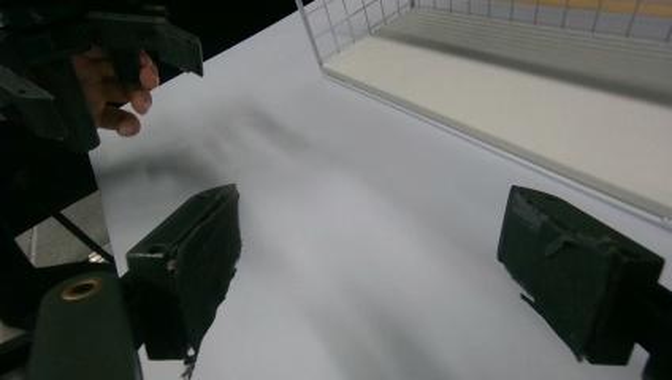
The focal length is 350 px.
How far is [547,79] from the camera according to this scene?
0.27m

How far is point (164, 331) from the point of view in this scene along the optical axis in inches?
2.57

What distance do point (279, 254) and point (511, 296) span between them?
0.483ft

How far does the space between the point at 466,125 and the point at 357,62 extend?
166 millimetres

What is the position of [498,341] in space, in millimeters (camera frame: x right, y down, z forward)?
(82, 75, 170)

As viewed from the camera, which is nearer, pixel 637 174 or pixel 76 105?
pixel 637 174

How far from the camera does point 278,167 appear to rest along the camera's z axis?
0.31 metres

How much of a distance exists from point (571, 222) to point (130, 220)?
344mm

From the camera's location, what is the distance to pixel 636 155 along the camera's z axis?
204 millimetres

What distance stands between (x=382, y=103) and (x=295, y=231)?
0.16m

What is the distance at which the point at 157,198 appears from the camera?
32.9cm

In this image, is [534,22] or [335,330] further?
[534,22]

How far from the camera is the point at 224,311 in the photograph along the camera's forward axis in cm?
22.5

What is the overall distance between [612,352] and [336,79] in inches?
14.18

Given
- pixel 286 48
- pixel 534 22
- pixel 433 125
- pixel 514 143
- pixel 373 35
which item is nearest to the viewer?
pixel 514 143

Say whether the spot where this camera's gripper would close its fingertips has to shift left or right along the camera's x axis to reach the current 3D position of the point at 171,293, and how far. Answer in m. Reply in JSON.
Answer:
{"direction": "left", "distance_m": 0.039}

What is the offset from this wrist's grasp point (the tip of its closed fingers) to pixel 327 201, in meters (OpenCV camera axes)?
(-0.015, 0.000, 0.154)

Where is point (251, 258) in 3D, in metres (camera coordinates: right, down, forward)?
(-0.060, 0.049, 0.248)

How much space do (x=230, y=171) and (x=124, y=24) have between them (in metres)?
0.14

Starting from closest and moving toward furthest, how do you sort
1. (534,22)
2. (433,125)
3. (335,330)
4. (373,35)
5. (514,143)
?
(335,330), (514,143), (433,125), (534,22), (373,35)

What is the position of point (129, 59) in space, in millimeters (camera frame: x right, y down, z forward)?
(-155, -99, 257)

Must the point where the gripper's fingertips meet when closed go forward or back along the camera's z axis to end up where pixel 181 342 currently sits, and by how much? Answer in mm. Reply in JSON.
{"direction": "back", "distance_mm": 46}

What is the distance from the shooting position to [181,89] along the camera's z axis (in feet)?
1.63

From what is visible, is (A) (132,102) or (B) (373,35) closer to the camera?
(A) (132,102)

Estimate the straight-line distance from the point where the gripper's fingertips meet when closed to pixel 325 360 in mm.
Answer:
113

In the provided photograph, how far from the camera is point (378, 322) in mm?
193

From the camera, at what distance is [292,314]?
0.690 feet
